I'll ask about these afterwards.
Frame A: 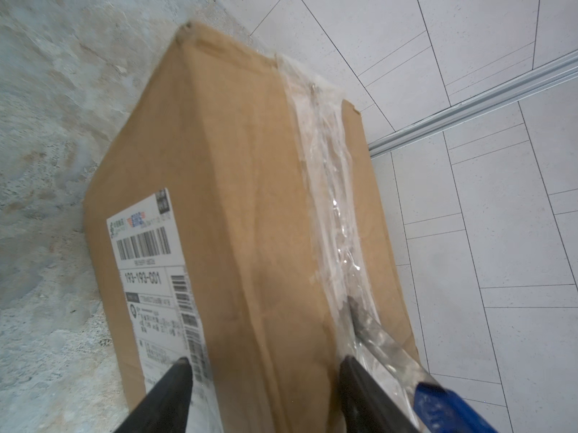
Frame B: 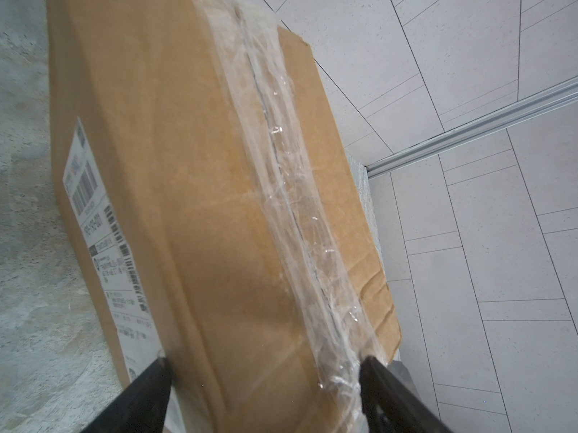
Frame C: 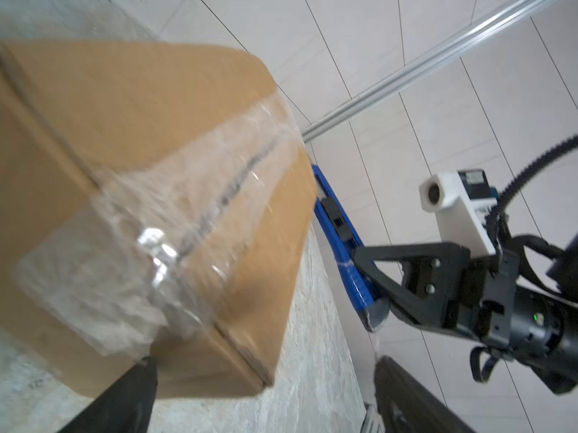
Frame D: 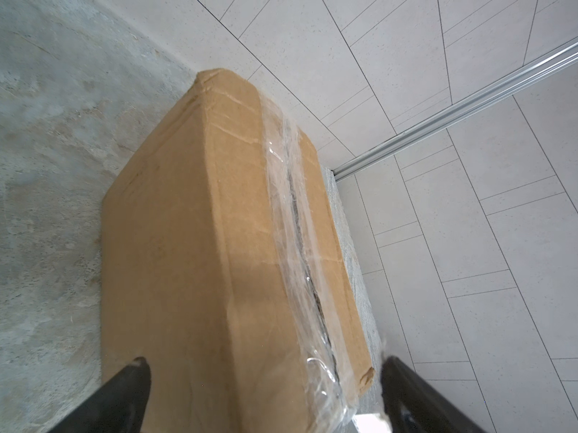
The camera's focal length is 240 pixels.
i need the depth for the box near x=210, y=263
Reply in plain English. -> It's roughly 0.099m from the lens.
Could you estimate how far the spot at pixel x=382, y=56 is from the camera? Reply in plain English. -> The camera is 0.495m from the spot at pixel x=382, y=56.
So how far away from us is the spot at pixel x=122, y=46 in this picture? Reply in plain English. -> It's roughly 0.291m from the lens.
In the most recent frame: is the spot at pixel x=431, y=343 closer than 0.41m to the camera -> no
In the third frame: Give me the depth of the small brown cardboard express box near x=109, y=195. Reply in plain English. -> Its depth is about 0.061m.
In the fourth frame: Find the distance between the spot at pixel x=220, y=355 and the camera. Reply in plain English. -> Somewhere near 0.088m.
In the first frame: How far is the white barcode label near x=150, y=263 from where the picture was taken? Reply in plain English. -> Roughly 0.097m.
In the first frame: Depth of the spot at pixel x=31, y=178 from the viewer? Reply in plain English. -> Looks like 0.143m.
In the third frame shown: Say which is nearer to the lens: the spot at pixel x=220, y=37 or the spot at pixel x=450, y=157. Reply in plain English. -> That's the spot at pixel x=220, y=37.
